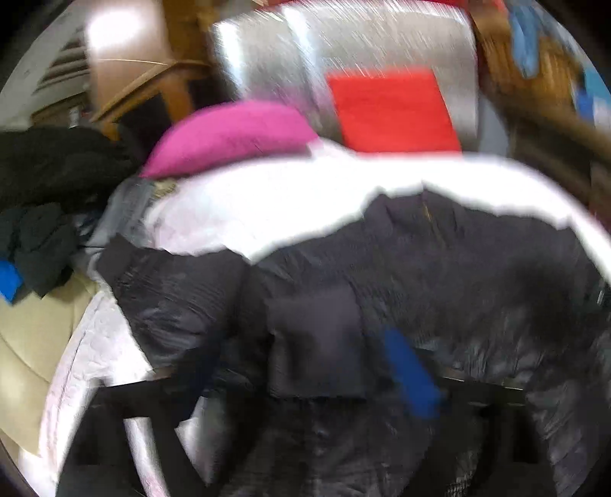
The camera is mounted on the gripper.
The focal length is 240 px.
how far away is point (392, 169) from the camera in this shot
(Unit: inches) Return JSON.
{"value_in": 18.4}

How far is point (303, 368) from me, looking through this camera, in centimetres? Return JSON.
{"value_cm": 17.5}

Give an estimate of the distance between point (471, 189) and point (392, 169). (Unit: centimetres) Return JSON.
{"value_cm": 18.2}

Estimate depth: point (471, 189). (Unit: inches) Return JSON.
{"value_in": 14.0}

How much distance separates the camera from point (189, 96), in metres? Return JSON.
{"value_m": 0.564}

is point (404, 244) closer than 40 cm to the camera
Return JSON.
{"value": true}

